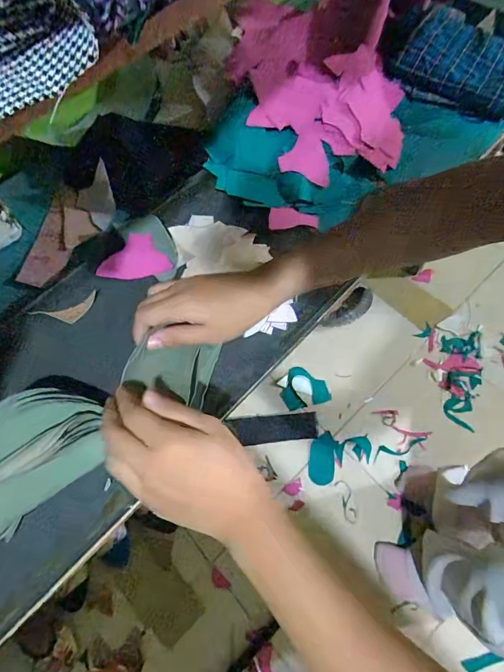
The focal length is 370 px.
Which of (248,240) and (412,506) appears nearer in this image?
(248,240)

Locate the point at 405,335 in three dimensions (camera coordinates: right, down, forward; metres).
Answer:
(0.433, -0.002, 1.032)

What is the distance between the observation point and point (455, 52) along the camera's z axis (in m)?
0.49

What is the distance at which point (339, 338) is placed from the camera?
3.344ft

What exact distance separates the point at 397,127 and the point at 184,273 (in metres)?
0.36

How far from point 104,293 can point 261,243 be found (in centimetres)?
18.0

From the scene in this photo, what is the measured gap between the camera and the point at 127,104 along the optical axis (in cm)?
51.2

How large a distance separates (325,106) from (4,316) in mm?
466

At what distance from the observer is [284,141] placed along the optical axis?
47.1 cm

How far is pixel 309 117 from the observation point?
0.47m

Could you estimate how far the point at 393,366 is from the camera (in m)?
1.00

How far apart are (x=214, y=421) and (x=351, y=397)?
0.78m

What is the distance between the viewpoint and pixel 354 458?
909 mm

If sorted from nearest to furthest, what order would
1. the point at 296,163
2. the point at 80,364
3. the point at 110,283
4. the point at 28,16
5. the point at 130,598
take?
the point at 28,16 → the point at 80,364 → the point at 110,283 → the point at 296,163 → the point at 130,598

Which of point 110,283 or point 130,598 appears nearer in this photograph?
point 110,283

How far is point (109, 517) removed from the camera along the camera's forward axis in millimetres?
313

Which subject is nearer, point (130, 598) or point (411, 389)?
point (130, 598)

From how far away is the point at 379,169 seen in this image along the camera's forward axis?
0.46 meters

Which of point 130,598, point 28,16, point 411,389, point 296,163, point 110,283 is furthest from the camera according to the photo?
point 411,389

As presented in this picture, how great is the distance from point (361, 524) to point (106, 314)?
0.76m

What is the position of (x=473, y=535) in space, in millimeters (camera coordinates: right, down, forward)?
(402, 361, 666)

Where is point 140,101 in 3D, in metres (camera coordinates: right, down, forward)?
(-0.158, -0.333, 0.515)

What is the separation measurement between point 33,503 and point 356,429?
0.79 m
